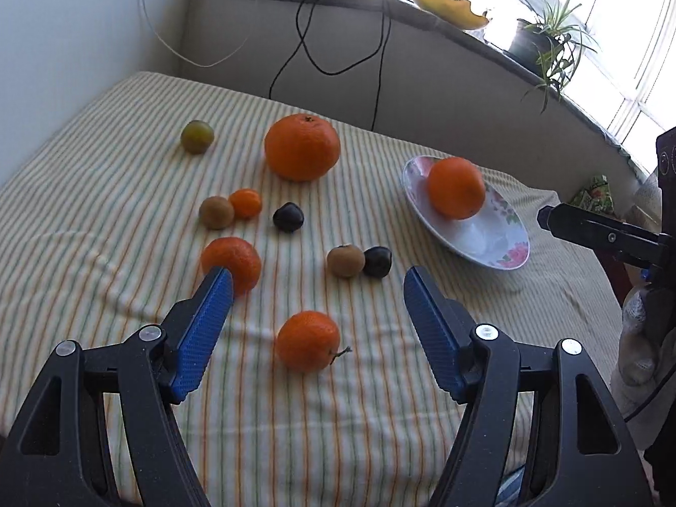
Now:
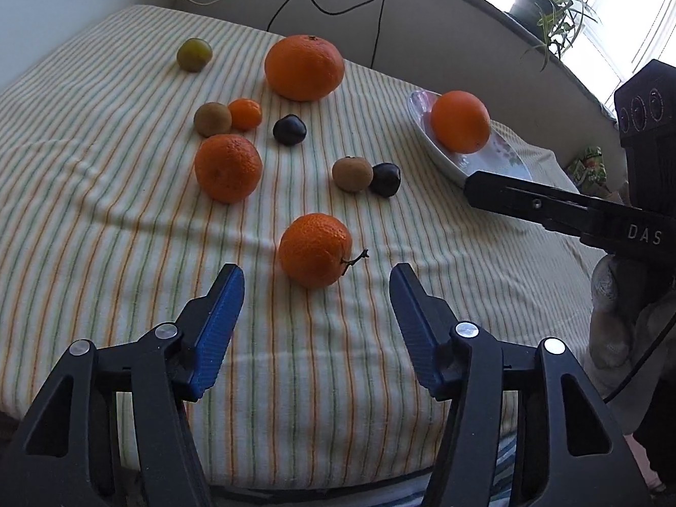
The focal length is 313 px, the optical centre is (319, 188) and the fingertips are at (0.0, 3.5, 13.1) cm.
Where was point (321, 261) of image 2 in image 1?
[312, 355]
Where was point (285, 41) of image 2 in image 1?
[282, 123]
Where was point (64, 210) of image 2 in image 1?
[89, 303]
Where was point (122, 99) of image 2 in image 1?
[132, 187]
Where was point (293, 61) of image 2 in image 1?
[290, 147]
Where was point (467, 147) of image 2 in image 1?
[462, 214]
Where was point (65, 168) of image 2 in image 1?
[86, 261]
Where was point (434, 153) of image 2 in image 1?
[427, 227]
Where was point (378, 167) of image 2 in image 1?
[370, 251]
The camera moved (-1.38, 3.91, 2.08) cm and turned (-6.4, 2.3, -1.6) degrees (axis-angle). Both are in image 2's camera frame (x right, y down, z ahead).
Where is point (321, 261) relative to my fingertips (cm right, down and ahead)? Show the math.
In image 1: (312, 355)
Lens distortion: too large to triangulate
Depth by eye ≈ 14.1 cm
Right of the camera = (x − centre x) × depth / focal length = (321 − 319) × 14.1 / 313 = 0.1 cm
Down from the camera = (y − centre y) × depth / focal length = (261 − 188) × 14.1 / 313 = 3.3 cm
Offset = (right, down, depth) − fingertips = (0.1, 3.3, 14.1) − (0.0, 3.5, 13.1) = (0.1, -0.2, 1.0) cm
Is that point where the fingertips would close? maybe
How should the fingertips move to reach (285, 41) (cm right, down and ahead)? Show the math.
In image 1: (282, 123)
Lens distortion: too large to triangulate
Depth by eye ≈ 26.1 cm
Right of the camera ≈ -3.0 cm
Down from the camera ≈ -13.3 cm
Offset = (right, down, depth) − fingertips = (-3.0, -13.3, 26.1) − (0.0, 3.5, 13.1) = (-3.0, -16.8, 13.0) cm
Is that point where the fingertips would close? no
